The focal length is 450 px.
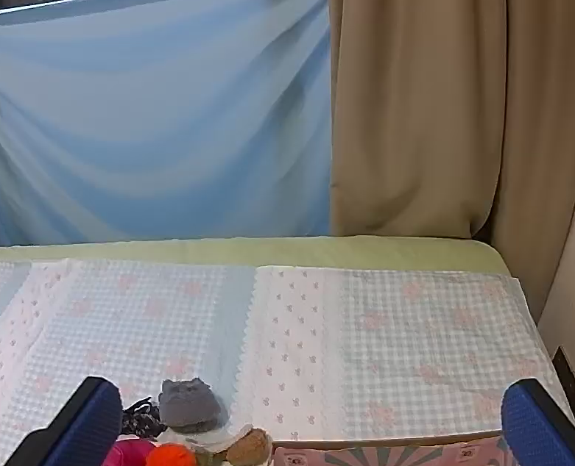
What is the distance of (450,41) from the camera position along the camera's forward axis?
0.74 meters

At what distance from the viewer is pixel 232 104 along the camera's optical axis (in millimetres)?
1072

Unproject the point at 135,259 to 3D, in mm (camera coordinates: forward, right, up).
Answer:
(992, -345, -59)

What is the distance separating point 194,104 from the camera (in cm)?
107.5

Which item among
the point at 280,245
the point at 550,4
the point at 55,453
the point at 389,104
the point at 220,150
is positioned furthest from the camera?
the point at 220,150

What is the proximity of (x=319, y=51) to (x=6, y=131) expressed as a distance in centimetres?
90.9

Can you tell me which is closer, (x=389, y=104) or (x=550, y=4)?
(x=550, y=4)

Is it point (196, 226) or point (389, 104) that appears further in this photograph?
point (196, 226)

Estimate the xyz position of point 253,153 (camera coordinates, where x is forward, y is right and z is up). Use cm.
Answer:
(113.7, -8.6, 20.0)

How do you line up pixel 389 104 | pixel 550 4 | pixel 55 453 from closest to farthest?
1. pixel 55 453
2. pixel 550 4
3. pixel 389 104

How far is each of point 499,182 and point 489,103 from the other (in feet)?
0.68

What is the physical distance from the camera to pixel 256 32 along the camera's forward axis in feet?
3.21

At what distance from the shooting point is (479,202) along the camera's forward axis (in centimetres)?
92.7

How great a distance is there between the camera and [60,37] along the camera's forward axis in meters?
0.99

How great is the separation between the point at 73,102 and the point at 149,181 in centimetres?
30.4

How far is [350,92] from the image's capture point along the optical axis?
2.909ft

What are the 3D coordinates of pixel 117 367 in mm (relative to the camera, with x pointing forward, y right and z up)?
(720, -295, -229)

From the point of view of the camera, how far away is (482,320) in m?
0.76

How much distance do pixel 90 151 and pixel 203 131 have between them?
32.8cm

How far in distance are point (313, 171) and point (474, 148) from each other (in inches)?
16.94

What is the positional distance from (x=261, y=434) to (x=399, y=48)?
727 millimetres

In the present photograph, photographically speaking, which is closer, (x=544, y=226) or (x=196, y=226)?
(x=544, y=226)

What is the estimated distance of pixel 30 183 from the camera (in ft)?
3.95
